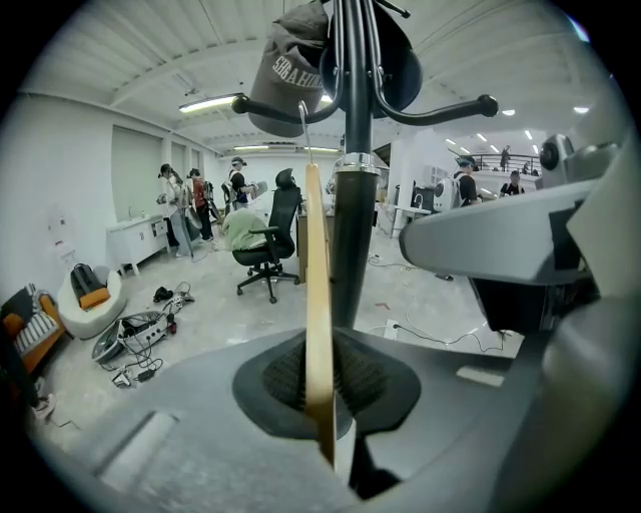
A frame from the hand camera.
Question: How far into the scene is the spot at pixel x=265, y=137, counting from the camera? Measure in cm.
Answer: 392.9 centimeters

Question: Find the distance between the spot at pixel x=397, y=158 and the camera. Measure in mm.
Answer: 3502 millimeters

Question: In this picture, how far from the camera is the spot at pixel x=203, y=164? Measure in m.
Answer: 3.715 meters

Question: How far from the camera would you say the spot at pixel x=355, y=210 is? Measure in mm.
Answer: 169 millimeters

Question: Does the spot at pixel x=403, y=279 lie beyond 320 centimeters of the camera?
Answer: nope

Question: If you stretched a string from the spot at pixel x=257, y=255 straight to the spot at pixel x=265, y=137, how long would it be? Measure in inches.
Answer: 184.7 inches

